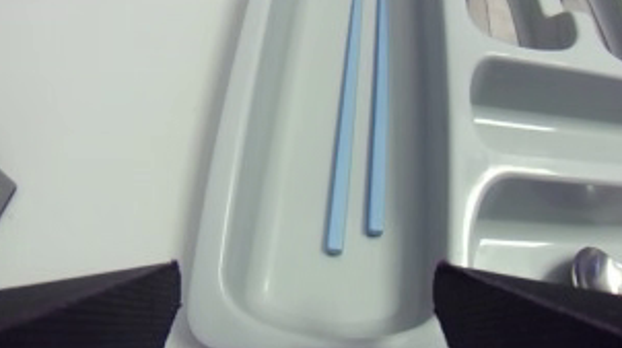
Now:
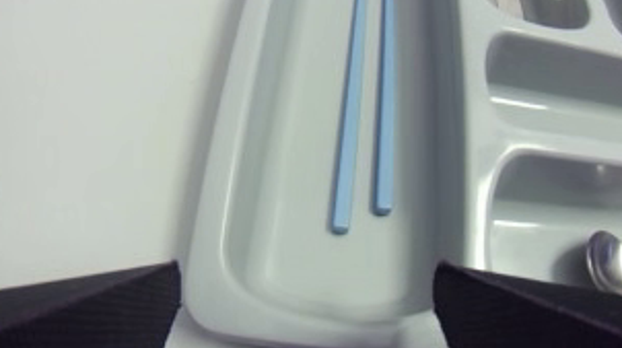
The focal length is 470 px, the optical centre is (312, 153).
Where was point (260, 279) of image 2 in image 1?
[257, 298]
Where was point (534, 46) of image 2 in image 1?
[519, 69]
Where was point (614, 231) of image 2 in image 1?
[603, 247]
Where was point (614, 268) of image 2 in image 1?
[602, 283]
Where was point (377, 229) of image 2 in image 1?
[369, 250]
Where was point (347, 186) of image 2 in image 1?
[340, 208]
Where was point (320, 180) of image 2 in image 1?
[315, 202]
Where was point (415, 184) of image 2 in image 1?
[406, 204]
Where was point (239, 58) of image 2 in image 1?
[235, 89]
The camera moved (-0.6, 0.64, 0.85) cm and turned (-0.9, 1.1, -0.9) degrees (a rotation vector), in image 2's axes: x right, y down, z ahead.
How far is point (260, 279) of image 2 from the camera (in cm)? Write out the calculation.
Same point in image 1: (257, 298)
Lens distortion: small
Without the rotation = (257, 298) rotated by (0.9, -1.1, 0.9) degrees = (246, 289)
Disparity in x = 246 - 260 = -14 px
Pixels from centre = 246 - 312 = -66 px
Depth = (focal length * move right - pixels from centre * move ahead) / disparity = (470 * (-0.6) - (-66) * 0.85) / (-14) = (-282 - (-56.1)) / (-14) = -225.9 / (-14) = 16.1 cm
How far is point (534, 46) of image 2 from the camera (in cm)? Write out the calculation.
Same point in image 1: (519, 69)
Lens distortion: too large to triangulate
Depth ~ 16.9 cm
